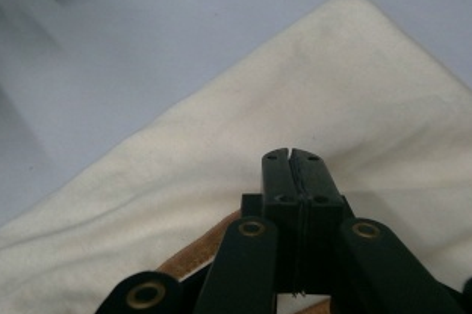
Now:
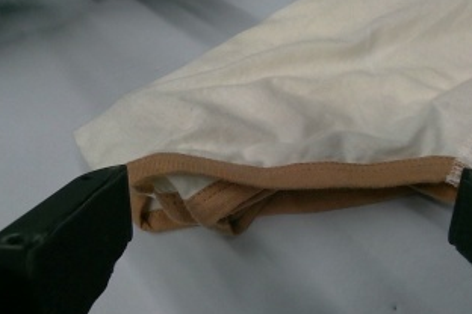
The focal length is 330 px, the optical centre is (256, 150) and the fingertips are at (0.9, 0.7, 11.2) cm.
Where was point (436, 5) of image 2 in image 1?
[389, 124]
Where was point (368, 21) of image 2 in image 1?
[298, 137]
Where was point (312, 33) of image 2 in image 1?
[225, 148]
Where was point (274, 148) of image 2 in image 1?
out of view
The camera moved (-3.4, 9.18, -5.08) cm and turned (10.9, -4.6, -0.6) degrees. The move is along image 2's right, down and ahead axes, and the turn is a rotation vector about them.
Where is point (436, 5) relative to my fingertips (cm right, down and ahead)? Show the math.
In image 1: (389, 124)
Lens distortion: small
Corrected for the turn = (389, 124) rotated by (-10.9, 4.6, 0.6) degrees = (421, 189)
Disparity in y = 189 − 5 = 184 px
Pixels from centre = 189 − 150 = 39 px
Depth = (focal length × move down − pixels from centre × move ahead) / disparity = (330 × 9.18 − 39 × (-5.08)) / 184 = (3029.4 − (-198.12)) / 184 = 3227.52 / 184 = 17.5 cm
Right of the camera ≈ 9.6 cm
Down from the camera ≈ -7.9 cm
From the fingertips = (right, down, depth) − fingertips = (9.6, -7.9, 17.5) − (0.9, 0.7, 11.2) = (8.7, -8.6, 6.3) cm
Between the fingers? no
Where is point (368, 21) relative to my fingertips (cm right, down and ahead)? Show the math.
In image 1: (298, 137)
Lens distortion: small
Corrected for the turn = (298, 137) rotated by (-10.9, 4.6, 0.6) degrees = (326, 201)
Disparity in y = 201 − 21 = 180 px
Pixels from centre = 201 − 150 = 51 px
Depth = (focal length × move down − pixels from centre × move ahead) / disparity = (330 × 9.18 − 51 × (-5.08)) / 180 = (3029.4 − (-259.08)) / 180 = 3288.48 / 180 = 18.3 cm
Right of the camera = (x − centre x) × depth / focal length = (368 − 256) × 18.3 / 330 = 6.2 cm
Down from the camera = (y − centre y) × depth / focal length = (21 − 150) × 18.3 / 330 = -7.2 cm
From the fingertips = (right, down, depth) − fingertips = (6.2, -7.2, 18.3) − (0.9, 0.7, 11.2) = (5.3, -7.9, 7.1) cm
Between the fingers? no
